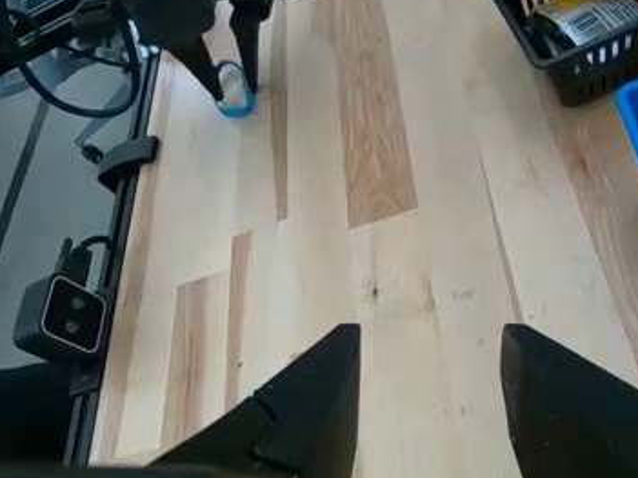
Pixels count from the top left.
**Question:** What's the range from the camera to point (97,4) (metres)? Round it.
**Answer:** roughly 0.44 metres

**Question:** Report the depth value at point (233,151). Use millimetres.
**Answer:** roughly 467 millimetres

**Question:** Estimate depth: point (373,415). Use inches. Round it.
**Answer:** roughly 12 inches

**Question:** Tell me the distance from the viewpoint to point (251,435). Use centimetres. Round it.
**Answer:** roughly 6 centimetres

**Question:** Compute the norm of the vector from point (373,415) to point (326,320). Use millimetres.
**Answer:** roughly 66 millimetres

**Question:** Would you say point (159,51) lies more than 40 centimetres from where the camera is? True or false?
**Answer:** true

